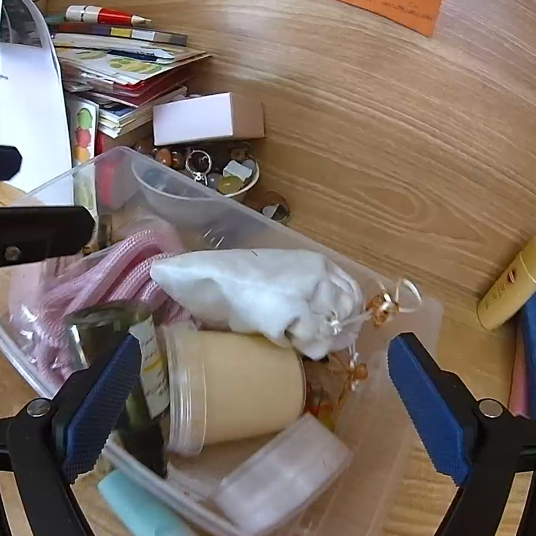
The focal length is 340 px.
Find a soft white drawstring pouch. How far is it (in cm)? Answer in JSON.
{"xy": [294, 297], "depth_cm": 13.9}
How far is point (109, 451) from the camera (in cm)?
9.7
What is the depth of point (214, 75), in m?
0.291
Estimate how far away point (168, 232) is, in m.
0.198
